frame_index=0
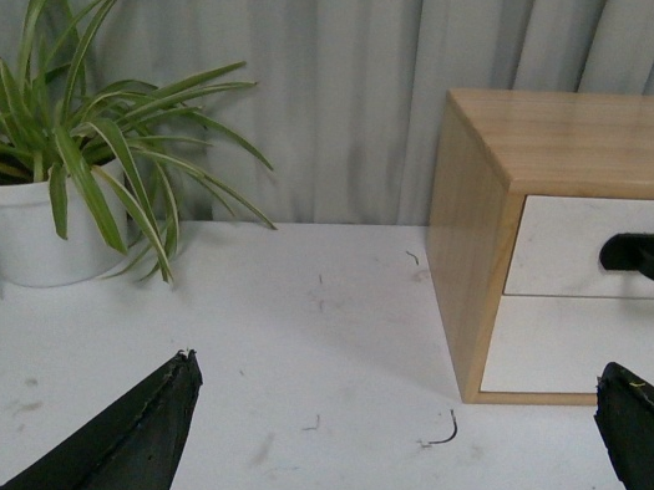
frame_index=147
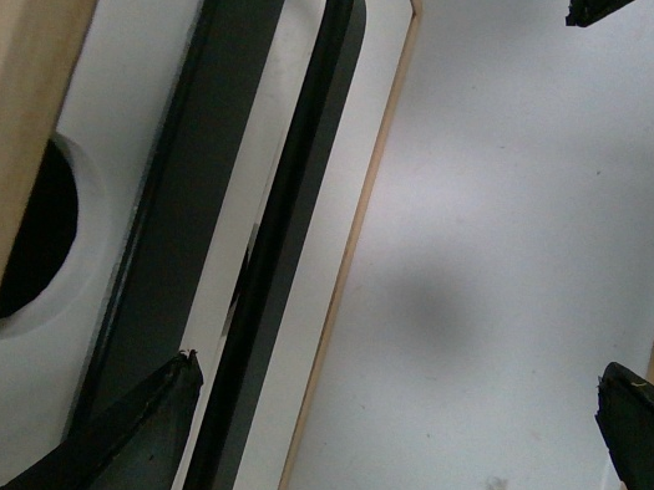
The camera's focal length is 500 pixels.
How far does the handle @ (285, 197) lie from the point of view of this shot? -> About 4.5 inches from the camera.
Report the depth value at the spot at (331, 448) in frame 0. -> Estimated at 15.1 inches.
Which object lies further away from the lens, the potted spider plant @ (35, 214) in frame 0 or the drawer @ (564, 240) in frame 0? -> The potted spider plant is deeper.
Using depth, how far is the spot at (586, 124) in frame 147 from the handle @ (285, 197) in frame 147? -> Estimated: 8.1 inches.
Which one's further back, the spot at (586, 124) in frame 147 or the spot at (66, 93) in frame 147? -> I think the spot at (586, 124) in frame 147.
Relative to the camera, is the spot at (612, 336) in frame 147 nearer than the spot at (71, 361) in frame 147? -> No
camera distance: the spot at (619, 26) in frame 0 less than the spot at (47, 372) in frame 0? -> No
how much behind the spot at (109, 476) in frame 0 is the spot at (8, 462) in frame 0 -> Depth difference is 11.9 inches.
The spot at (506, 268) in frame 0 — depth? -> It's 13.6 inches away.
